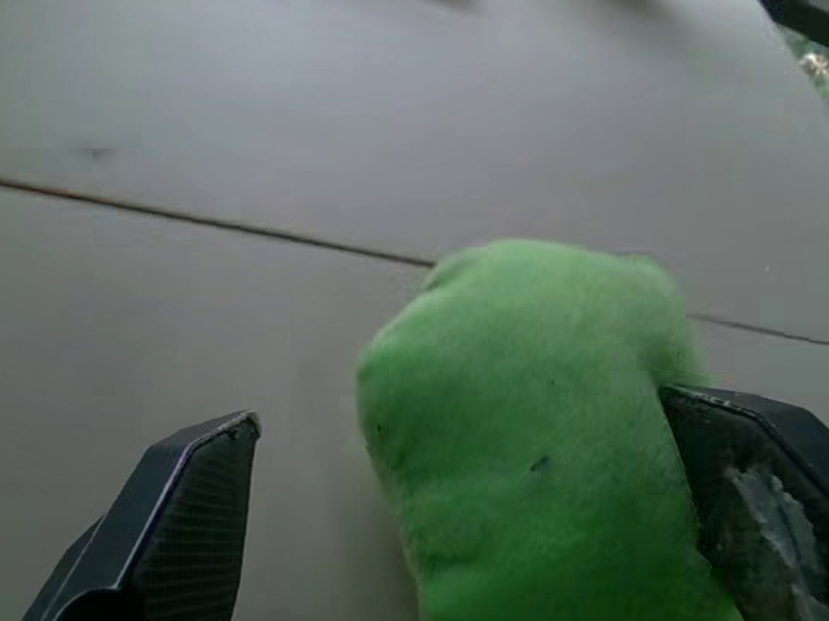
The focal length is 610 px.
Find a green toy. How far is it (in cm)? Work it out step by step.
Location: (553, 464)
Edge pixels: (396, 515), (678, 455)
Size in the image = √((678 − 396)² + (515 − 455)²) = 288 px
True size ≈ 4.6 cm
Depth = focal length × true size ÷ size in the image = 610 × 4.6 ÷ 288 = 9.7 cm
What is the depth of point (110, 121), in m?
0.17
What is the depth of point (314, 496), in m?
0.12
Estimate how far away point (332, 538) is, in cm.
11.6
